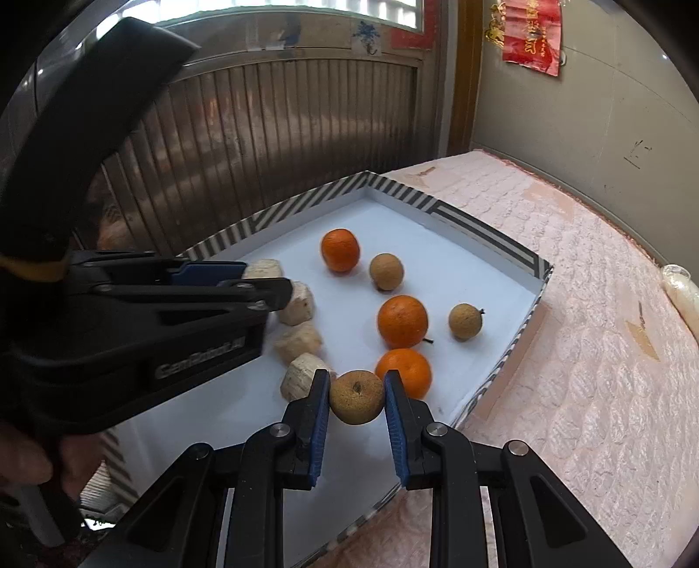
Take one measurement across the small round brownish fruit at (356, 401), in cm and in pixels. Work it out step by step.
Real size ~ 2.3 cm
Endpoints: (356, 370), (356, 424)
Size in the image = 424 - 370 = 54 px
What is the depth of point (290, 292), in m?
0.152
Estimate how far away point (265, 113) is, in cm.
31.0
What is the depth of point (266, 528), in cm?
4.2
